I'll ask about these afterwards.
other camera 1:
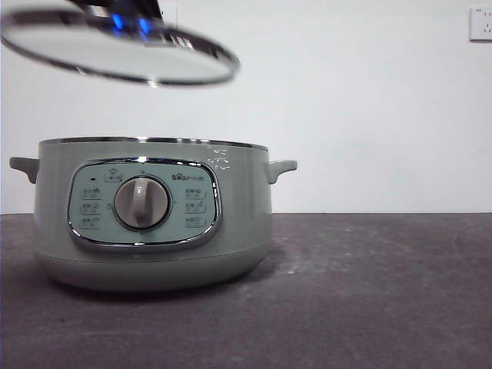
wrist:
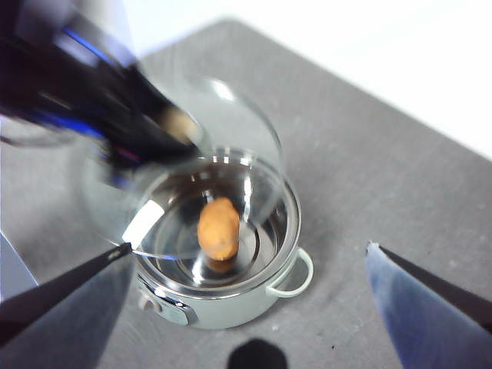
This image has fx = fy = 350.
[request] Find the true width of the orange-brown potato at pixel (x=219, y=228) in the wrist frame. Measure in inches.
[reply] 2.3
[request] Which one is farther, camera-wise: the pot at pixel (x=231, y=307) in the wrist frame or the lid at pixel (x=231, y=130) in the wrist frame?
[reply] lid
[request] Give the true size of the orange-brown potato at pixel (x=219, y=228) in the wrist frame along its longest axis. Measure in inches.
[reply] 3.6
